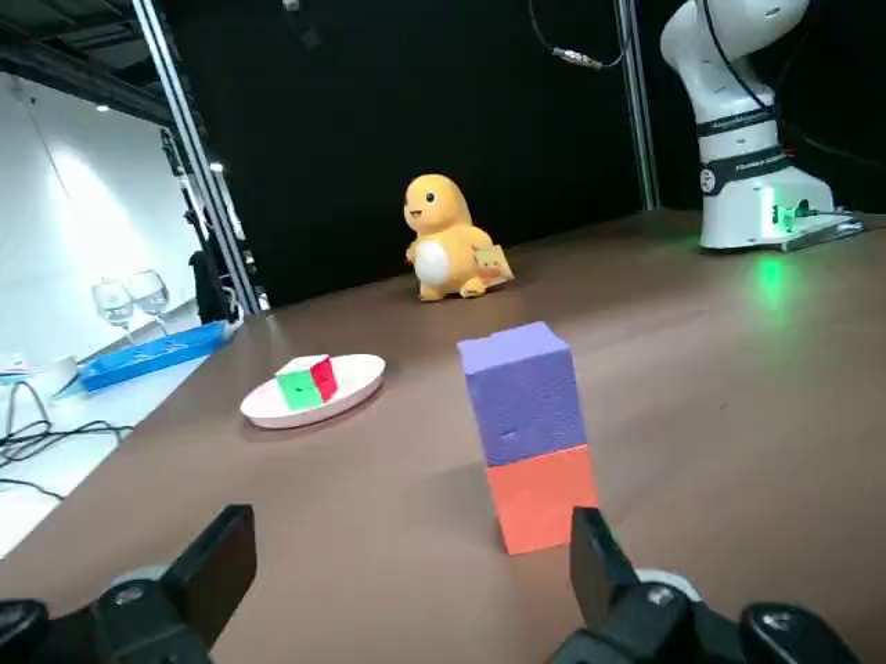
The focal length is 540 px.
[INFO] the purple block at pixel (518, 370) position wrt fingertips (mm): right: 46 / up: 16 / forward: 142
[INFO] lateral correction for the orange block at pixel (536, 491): right
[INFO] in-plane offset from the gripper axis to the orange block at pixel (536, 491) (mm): right: 59 / down: 59
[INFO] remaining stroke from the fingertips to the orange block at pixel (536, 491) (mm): 155
